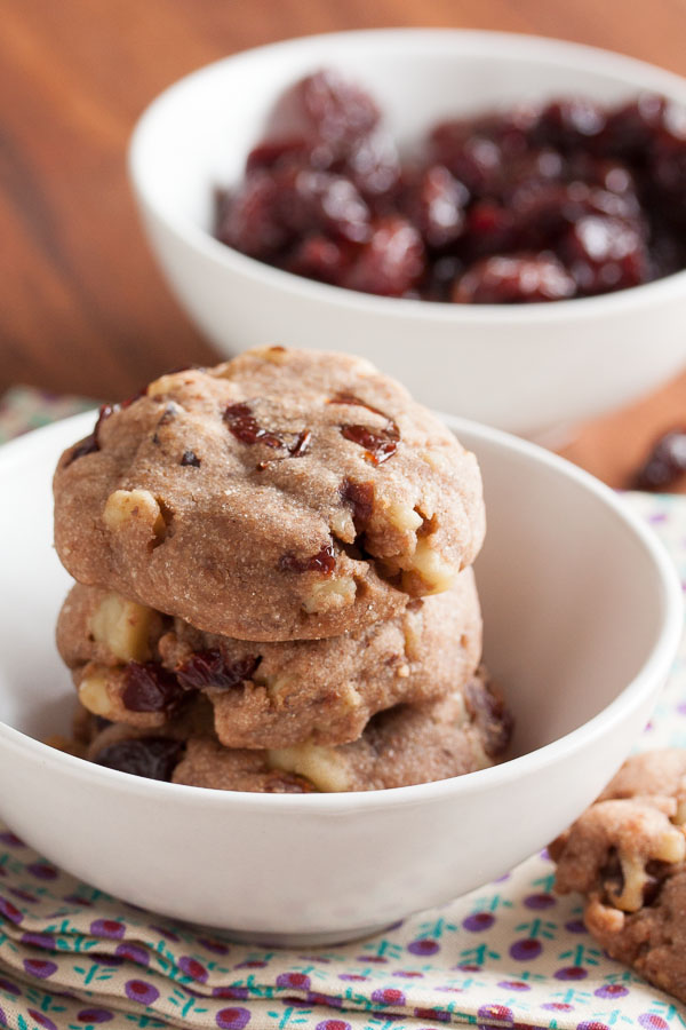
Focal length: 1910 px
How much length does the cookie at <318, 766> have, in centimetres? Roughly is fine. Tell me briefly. The true length of the cookie at <318, 766>, not its pixel size, is 6 cm.
